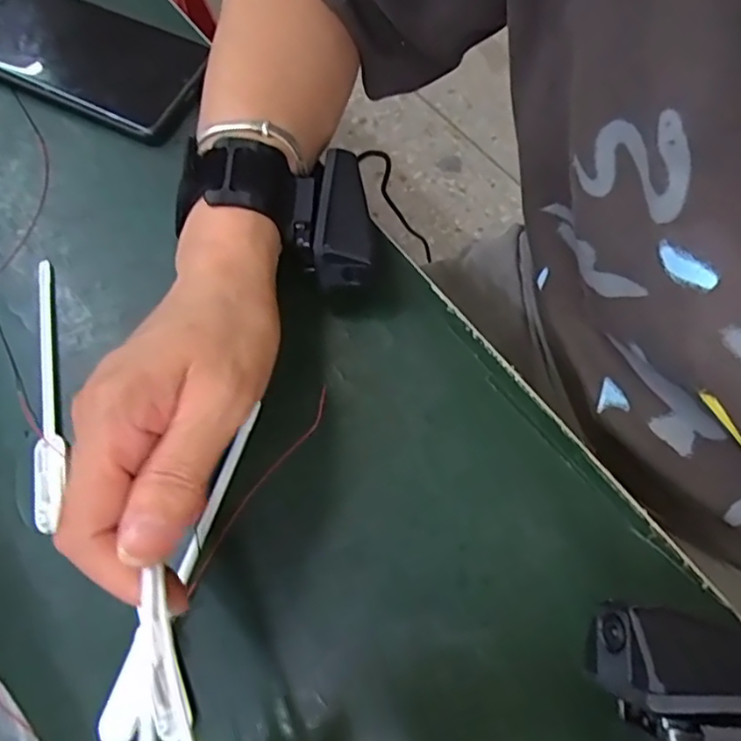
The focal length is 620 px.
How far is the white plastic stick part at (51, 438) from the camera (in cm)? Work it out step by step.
Edge pixels: (49, 262), (48, 535)
Physical size ≈ 13.7 cm
Size in the image = √((49 - 48)² + (535 - 262)²) = 273 px
Depth = focal length · physical size / size in the image = 620 · 13.7 / 273 = 31.1 cm
